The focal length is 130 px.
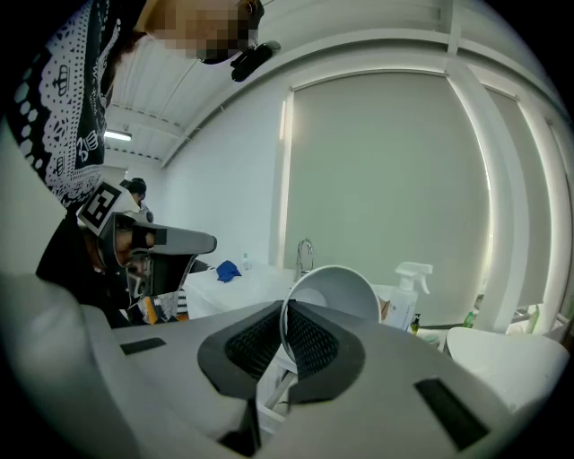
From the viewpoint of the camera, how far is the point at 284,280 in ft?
2.543

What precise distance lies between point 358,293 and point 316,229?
2.744ft

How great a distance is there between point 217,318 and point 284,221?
0.996 metres

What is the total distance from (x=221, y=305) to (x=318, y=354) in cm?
50.5

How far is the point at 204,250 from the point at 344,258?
848mm

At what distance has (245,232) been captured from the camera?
3.438 ft

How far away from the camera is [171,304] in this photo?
774 mm

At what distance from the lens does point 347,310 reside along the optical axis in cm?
12.0

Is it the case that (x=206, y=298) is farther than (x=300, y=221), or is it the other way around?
(x=300, y=221)

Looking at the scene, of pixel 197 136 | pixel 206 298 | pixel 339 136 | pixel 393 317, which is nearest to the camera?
pixel 393 317

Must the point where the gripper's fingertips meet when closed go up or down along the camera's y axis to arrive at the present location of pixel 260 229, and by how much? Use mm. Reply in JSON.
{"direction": "up", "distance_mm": 91}

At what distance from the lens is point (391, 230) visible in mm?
702

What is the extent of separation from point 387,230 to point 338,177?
18.74 inches

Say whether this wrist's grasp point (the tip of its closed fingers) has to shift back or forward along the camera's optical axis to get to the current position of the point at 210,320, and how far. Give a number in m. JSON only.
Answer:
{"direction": "back", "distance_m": 0.041}

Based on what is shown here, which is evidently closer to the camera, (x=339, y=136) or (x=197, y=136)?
(x=339, y=136)

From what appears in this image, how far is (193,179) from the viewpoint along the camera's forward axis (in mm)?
1645

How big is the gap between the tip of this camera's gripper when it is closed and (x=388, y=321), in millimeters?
311

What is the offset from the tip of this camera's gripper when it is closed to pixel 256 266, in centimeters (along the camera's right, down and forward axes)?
(-21.6, 18.2, 83.3)

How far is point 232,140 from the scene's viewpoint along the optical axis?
47.63 inches

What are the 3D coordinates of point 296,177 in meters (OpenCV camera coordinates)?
(0.076, -0.456, 1.016)

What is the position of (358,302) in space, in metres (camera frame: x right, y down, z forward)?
(0.070, 0.067, 0.115)

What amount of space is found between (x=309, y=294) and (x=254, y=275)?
782 millimetres

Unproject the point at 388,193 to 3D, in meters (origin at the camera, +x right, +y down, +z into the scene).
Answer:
(0.638, -0.258, 0.703)

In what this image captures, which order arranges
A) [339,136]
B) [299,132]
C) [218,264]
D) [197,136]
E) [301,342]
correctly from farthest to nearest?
[197,136]
[218,264]
[299,132]
[339,136]
[301,342]

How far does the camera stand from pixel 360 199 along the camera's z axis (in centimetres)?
79.2

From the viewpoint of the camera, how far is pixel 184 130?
5.814ft

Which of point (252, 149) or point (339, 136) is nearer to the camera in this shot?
point (339, 136)
